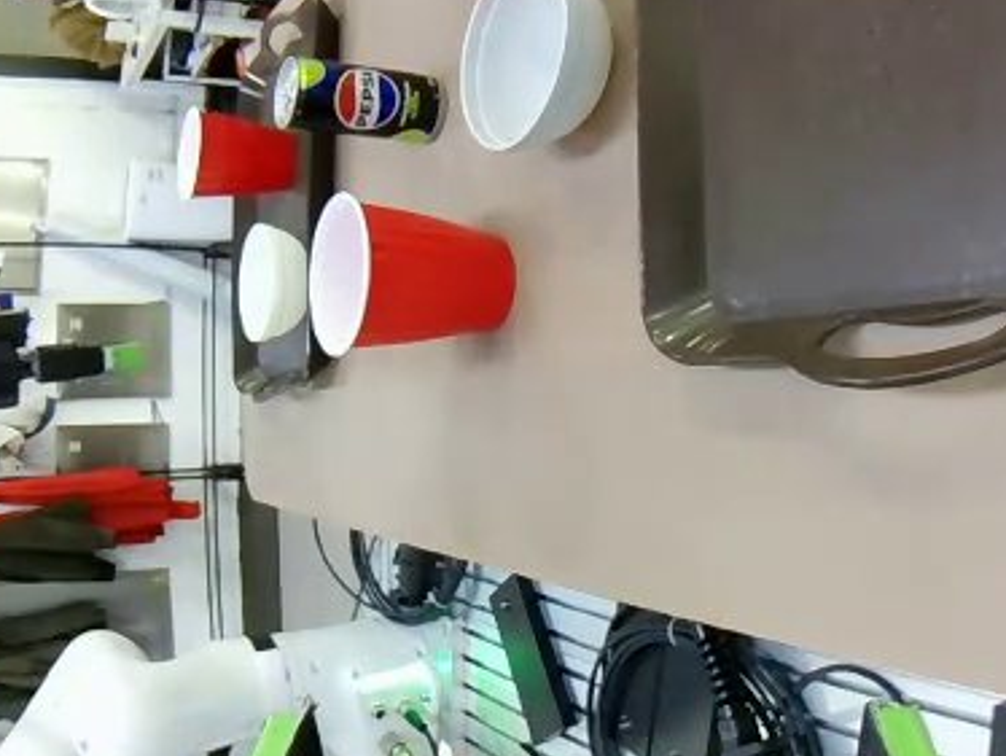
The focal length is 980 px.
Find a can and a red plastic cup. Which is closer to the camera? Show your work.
Can: at (329, 98), depth ~ 62.6 cm
Red plastic cup: at (394, 275), depth ~ 54.3 cm
Depths: 54.3 < 62.6
Closer to the camera: red plastic cup
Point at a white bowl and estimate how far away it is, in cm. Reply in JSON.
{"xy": [507, 52], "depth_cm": 55.0}
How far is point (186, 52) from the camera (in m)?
2.874
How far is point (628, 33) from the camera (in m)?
0.491
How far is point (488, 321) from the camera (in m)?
0.613
